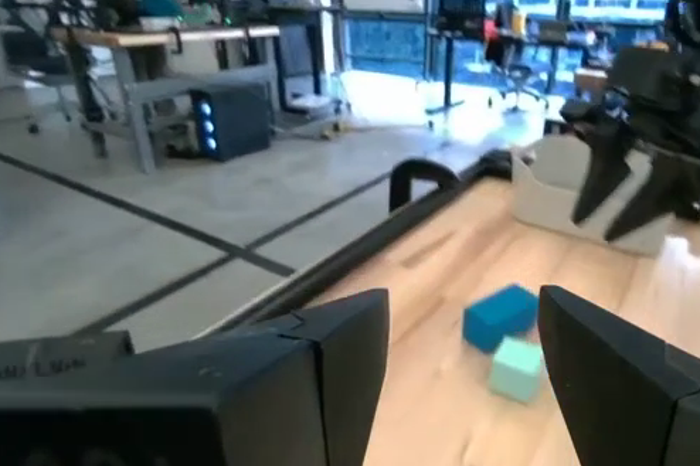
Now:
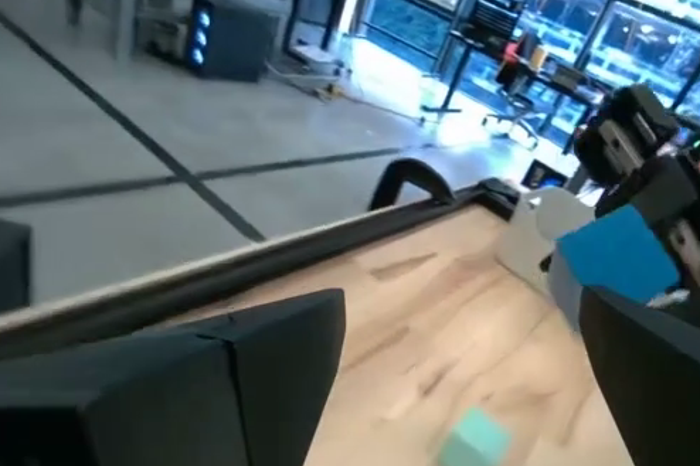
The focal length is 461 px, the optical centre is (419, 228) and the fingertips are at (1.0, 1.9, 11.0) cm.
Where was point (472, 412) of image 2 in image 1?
[513, 344]
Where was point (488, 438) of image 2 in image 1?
[529, 359]
